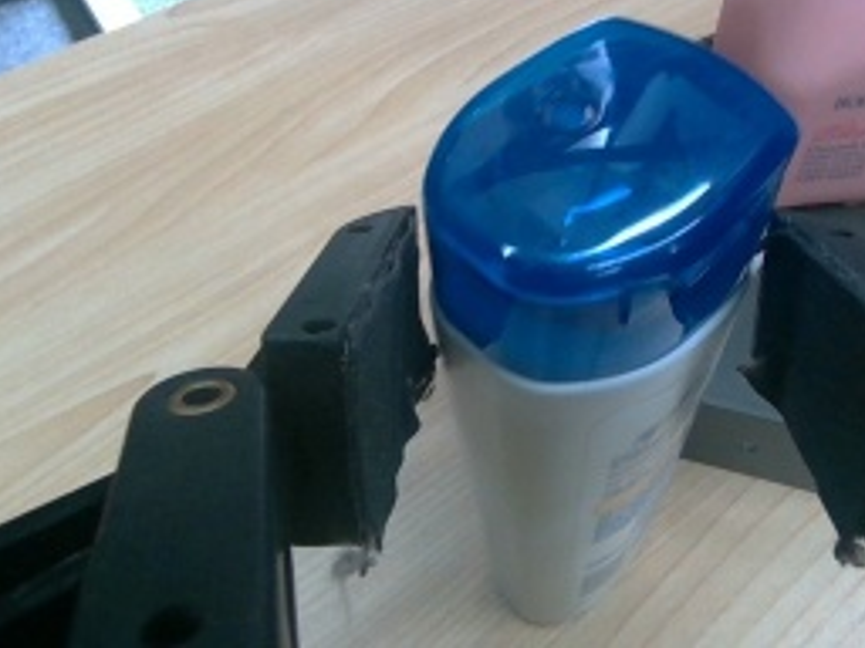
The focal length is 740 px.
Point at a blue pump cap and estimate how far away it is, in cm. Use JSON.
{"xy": [609, 160], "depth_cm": 7.9}
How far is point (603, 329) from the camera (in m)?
0.080
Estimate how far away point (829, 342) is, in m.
0.087
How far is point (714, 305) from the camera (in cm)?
9.3
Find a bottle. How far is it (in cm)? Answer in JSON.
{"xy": [843, 18], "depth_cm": 21.5}
